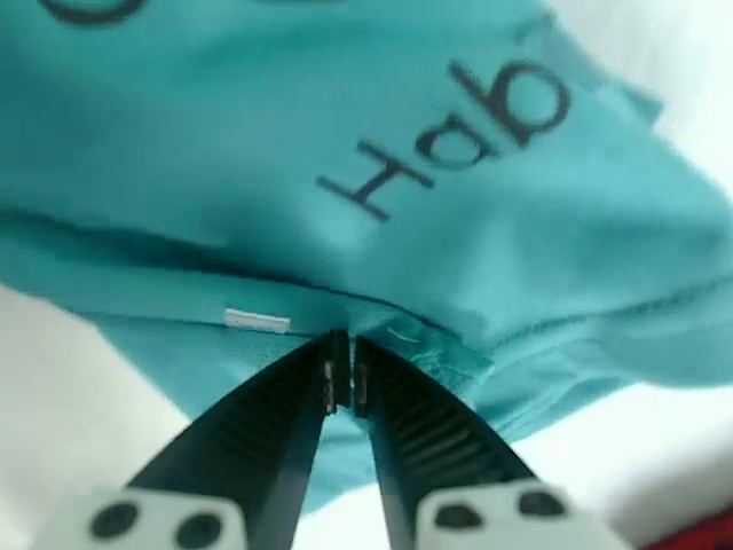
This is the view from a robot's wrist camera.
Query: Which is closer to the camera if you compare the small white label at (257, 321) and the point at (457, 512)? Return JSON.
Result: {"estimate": "point at (457, 512)"}
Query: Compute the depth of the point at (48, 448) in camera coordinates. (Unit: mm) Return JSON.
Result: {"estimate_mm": 193}
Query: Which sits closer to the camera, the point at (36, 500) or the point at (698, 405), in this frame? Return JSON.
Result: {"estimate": "point at (698, 405)"}
